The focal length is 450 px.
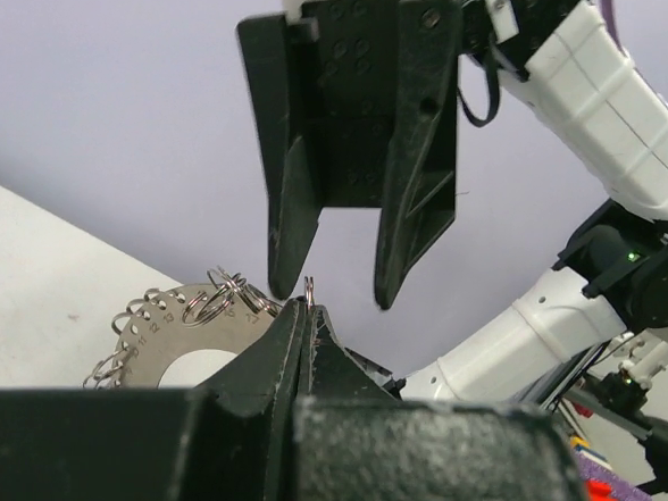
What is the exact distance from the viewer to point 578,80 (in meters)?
0.283

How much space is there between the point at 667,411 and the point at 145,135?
6.245 feet

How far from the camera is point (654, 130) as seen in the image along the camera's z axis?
30.7 centimetres

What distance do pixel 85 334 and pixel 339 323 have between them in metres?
0.386

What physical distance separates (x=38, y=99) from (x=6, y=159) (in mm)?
122

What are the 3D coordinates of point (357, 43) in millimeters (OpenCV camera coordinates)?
(10, -89, 194)

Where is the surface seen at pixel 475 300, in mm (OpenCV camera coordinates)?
(224, 79, 712)

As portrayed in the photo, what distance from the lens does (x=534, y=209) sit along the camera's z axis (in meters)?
0.658

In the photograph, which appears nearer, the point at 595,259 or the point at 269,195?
the point at 269,195

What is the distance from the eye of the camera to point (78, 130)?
2.274ft

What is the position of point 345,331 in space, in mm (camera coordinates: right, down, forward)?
(20, 136, 753)

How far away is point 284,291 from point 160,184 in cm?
59.0

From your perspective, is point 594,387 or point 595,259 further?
point 594,387

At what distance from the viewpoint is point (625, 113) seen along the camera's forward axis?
0.984ft

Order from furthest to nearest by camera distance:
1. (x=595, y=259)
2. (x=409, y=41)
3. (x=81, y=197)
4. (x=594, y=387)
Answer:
(x=594, y=387)
(x=81, y=197)
(x=595, y=259)
(x=409, y=41)

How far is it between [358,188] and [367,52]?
0.066 metres

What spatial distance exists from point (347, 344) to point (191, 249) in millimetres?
306

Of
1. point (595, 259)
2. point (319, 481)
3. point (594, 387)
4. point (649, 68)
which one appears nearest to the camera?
point (319, 481)

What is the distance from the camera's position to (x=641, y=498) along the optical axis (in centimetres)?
77.9

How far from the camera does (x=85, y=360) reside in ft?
1.546

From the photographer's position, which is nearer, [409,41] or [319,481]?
[319,481]

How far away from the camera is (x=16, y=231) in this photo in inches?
23.61

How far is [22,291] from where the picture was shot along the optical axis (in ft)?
1.677
